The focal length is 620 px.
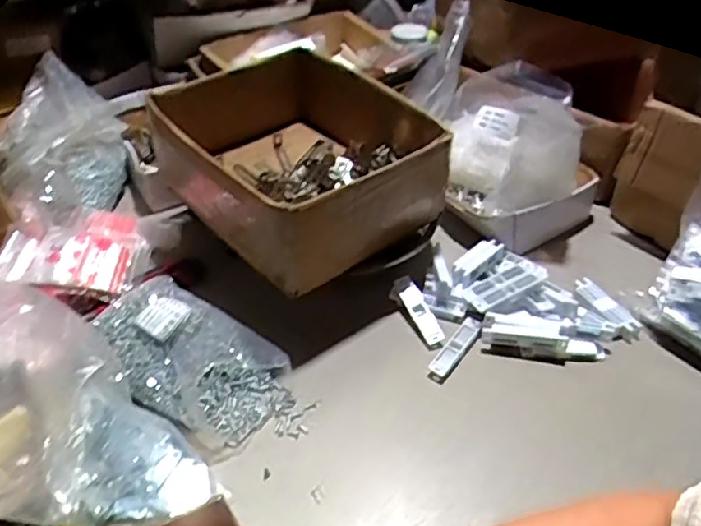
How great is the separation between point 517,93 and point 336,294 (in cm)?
43.2

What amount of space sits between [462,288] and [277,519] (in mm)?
340

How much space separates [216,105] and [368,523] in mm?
571

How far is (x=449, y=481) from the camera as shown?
59.9cm

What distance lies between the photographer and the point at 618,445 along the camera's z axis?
27.06 inches

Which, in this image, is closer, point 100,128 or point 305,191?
point 305,191

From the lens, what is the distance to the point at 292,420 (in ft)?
2.122

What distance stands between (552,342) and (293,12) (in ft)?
2.208

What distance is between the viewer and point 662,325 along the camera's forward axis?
28.37 inches

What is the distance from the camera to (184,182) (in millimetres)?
739

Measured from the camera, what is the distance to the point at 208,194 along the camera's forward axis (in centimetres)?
68.8

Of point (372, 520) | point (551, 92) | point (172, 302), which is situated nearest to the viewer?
point (372, 520)

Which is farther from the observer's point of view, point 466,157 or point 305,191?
point 466,157

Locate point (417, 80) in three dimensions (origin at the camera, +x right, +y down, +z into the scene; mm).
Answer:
(101, -274, 930)

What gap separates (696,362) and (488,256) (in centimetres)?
26.7

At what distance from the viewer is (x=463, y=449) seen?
62.7 centimetres

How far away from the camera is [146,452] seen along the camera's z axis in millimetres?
596

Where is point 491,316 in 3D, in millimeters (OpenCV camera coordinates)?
(162, 61, 716)

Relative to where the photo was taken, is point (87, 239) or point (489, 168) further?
point (489, 168)

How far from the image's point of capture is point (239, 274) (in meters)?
0.822

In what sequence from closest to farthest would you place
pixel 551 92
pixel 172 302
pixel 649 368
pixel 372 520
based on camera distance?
pixel 372 520 < pixel 172 302 < pixel 649 368 < pixel 551 92

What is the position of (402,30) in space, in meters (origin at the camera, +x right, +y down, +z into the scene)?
(0.092, -0.412, 1.103)

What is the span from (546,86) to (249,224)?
1.568 ft
